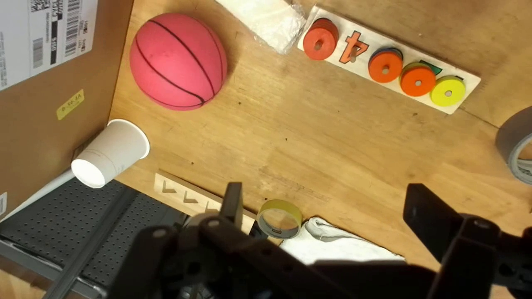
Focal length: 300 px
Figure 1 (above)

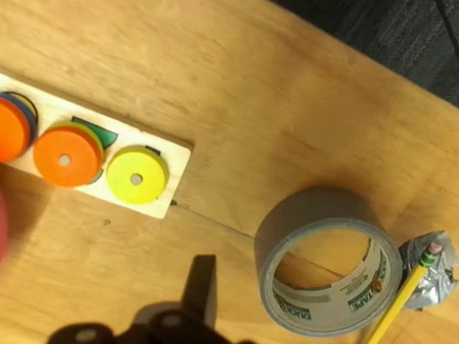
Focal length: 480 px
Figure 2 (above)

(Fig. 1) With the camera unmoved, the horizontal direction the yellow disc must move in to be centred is left.
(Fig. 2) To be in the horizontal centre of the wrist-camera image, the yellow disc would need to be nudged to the right.
